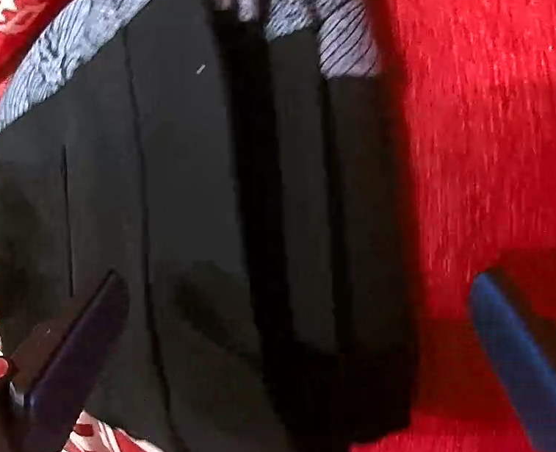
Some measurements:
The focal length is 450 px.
Given the point at (220, 149) and the point at (7, 286), return the one farther from the camera. Reply in plain English. Of the pair the point at (220, 149) and the point at (7, 286), the one farther out is the point at (7, 286).
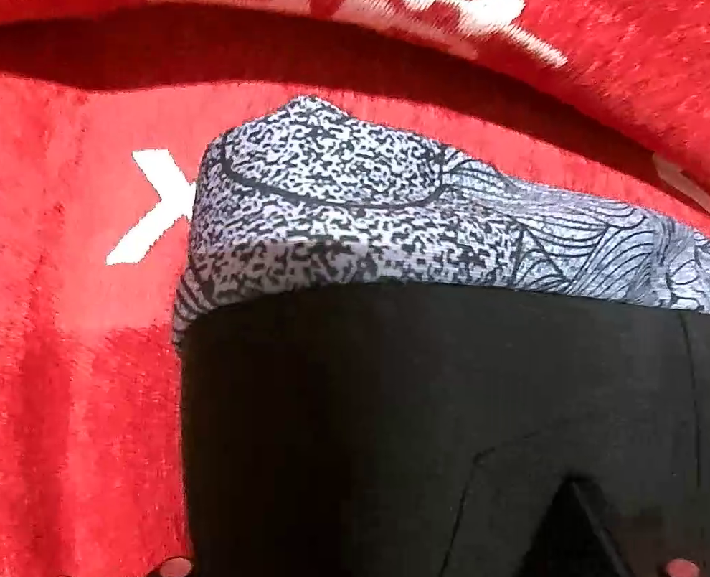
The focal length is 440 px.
Given the point at (523, 568) and the point at (670, 240), return the one farther from the camera. Reply in plain English. Of the pair the point at (523, 568) and the point at (670, 240), the one farther out is the point at (670, 240).
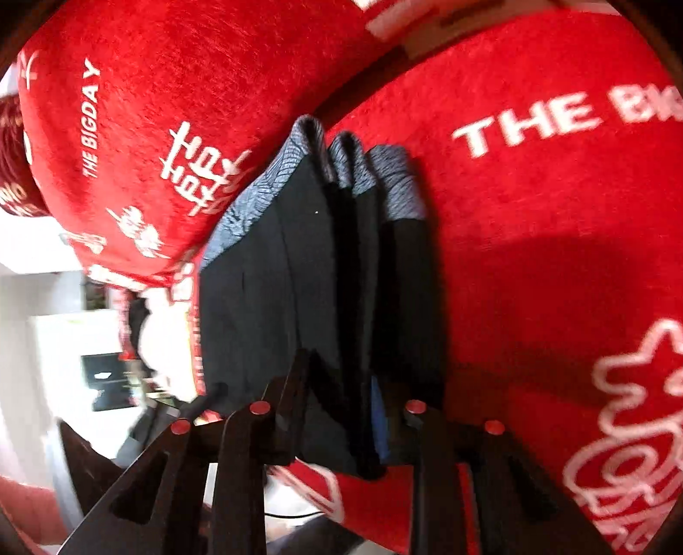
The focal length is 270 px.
Given the point at (124, 334) and the point at (425, 229), return the one farther from the camera. Reply in plain English. Of the pair the point at (124, 334) and the point at (425, 229), the one farther out is the point at (124, 334).
